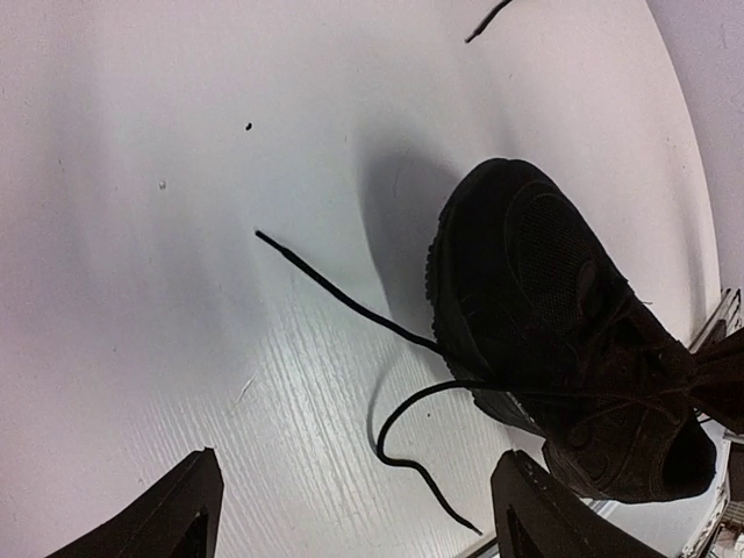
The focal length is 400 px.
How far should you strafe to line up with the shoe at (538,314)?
Looks like 9.7 cm to the right.
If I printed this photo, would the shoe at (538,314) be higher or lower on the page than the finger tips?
In the photo, the shoe at (538,314) appears higher than the finger tips.
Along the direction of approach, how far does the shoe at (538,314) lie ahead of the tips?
11.3 cm from the fingertips.
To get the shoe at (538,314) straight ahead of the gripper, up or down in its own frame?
Shift down.
